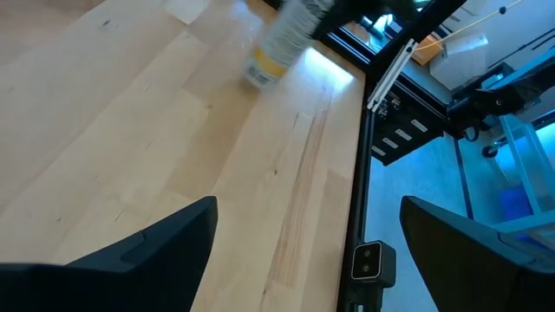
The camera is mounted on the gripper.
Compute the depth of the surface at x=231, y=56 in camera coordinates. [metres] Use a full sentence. Relative to the camera, the surface at x=231, y=56 sits at a depth of 0.43 m.
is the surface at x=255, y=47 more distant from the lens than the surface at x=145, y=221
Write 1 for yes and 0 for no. 1
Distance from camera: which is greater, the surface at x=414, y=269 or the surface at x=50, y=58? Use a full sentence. Of the surface at x=414, y=269 and the surface at x=50, y=58, the one sitting further away is the surface at x=414, y=269.
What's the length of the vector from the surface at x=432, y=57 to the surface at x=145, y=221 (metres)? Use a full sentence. The surface at x=432, y=57 and the surface at x=145, y=221 are 3.43 m apart.
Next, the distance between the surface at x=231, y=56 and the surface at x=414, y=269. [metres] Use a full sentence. The direct distance between the surface at x=231, y=56 and the surface at x=414, y=269 works out to 1.59 m.
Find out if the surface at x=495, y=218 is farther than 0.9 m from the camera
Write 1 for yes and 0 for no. 1
